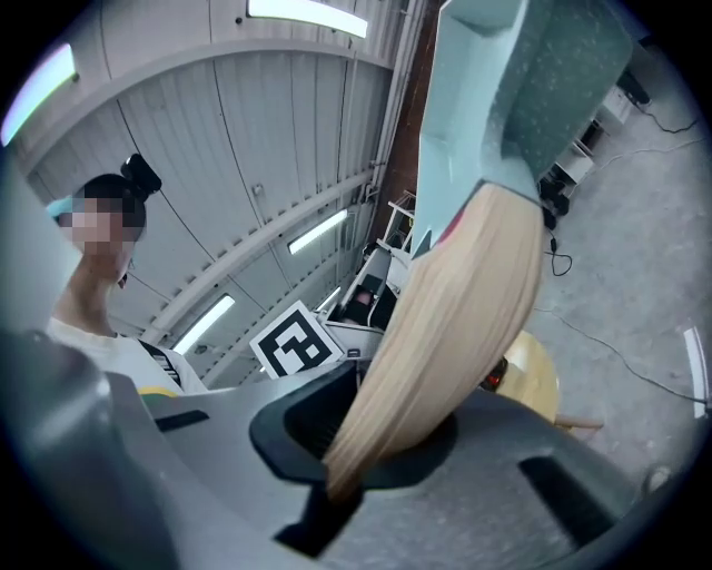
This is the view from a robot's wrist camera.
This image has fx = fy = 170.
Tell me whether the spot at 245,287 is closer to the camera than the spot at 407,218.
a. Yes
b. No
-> a
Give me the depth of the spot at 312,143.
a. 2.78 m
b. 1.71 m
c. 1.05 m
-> b
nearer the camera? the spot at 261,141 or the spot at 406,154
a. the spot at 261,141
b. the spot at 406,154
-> a
